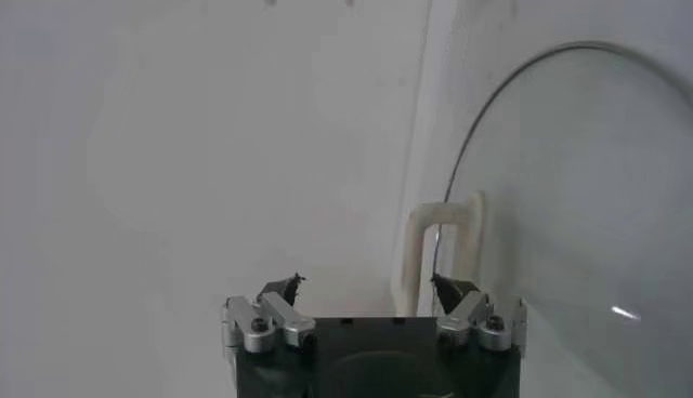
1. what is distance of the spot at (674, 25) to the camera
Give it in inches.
around 5.8 in
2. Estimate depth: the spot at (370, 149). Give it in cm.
around 60.1 cm
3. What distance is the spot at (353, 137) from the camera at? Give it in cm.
around 59.6 cm
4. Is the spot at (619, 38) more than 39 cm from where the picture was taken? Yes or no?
no
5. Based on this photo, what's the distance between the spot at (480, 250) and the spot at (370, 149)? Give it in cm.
around 33.5 cm
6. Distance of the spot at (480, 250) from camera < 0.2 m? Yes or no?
no
